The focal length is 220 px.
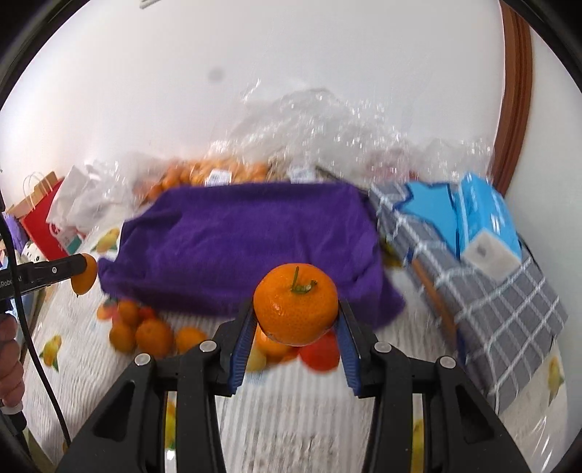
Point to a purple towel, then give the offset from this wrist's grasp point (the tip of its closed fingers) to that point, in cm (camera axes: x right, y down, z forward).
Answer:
[247,240], offset (-6.5, -4.6, 16.6)

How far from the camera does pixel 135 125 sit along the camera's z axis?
401mm

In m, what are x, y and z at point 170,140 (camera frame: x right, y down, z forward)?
(-0.302, -0.258, 0.436)

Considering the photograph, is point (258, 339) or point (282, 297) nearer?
point (282, 297)

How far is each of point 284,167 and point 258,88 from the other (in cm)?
18.4

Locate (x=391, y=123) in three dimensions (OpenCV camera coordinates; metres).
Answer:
(0.196, -0.253, 0.376)

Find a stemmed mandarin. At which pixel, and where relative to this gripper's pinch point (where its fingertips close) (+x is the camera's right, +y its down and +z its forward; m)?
(295, 303), offset (-0.001, -0.013, -0.036)

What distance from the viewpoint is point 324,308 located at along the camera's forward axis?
0.10 meters

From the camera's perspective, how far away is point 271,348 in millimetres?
180

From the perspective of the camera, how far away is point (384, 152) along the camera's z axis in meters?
0.37

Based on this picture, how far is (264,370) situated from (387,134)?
1.393ft

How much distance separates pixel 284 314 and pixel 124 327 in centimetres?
21.4

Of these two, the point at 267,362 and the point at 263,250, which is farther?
the point at 263,250

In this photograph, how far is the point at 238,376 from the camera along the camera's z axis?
0.07 meters

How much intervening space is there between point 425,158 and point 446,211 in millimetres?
157

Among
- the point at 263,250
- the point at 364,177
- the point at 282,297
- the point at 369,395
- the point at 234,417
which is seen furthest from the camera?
the point at 364,177

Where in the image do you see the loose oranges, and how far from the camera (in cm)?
(145,332), 17.4 cm

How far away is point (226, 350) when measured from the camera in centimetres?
7.3

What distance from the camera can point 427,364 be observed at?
66 millimetres

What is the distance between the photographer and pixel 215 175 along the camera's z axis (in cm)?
39.3
